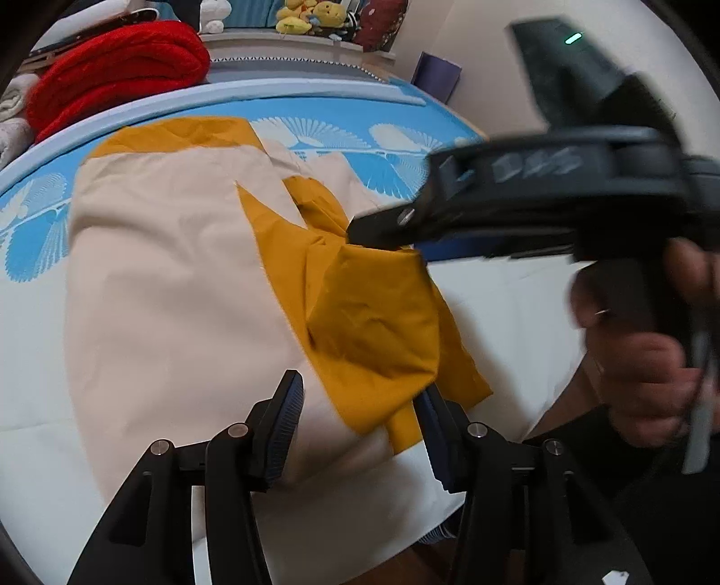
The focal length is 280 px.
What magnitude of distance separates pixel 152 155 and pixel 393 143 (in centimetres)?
49.5

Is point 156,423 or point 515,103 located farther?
point 515,103

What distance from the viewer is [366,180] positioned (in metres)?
0.41

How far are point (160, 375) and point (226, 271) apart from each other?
0.09m

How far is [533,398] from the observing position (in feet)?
0.92

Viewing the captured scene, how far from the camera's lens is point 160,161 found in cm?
19.4

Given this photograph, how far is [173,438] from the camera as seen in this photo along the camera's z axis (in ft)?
0.39

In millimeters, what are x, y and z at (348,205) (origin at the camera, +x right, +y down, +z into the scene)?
(-14, -133, 351)

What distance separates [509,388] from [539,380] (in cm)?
6.9

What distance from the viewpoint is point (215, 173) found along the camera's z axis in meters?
0.22

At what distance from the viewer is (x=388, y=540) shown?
0.16 metres

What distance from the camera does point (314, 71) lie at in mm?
783

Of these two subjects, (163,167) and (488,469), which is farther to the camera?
(163,167)

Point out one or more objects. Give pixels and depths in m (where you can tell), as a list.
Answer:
- rolled red knit blanket (122, 72)
- beige-and-mustard cotton garment (189, 288): 0.160 m

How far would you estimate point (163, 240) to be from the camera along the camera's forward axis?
0.546 ft

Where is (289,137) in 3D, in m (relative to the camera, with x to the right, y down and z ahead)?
(-0.126, -0.304, 0.423)

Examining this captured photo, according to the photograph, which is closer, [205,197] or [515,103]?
[205,197]
